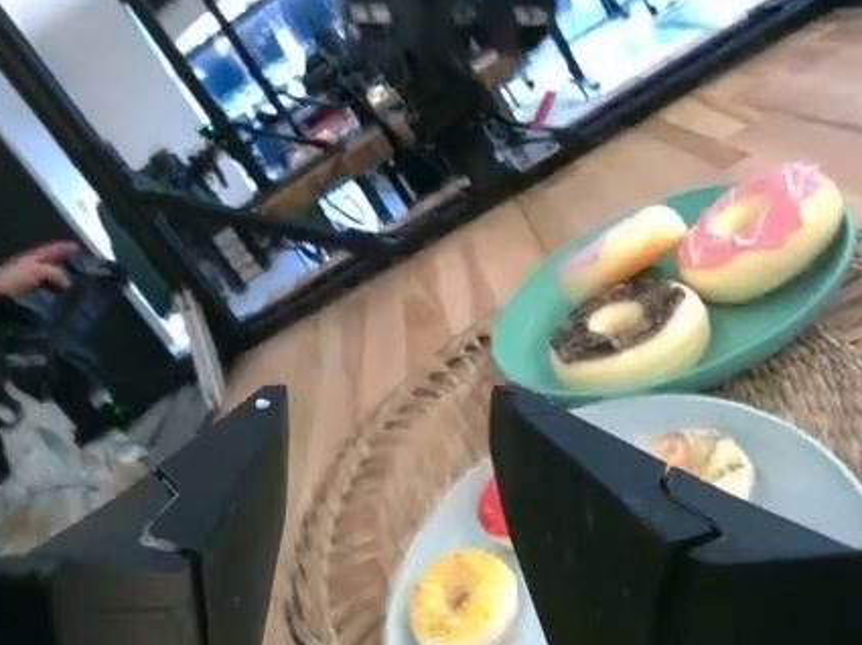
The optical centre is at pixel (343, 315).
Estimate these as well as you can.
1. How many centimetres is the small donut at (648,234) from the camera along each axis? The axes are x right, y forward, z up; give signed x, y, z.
[17.6, 37.3, 4.1]
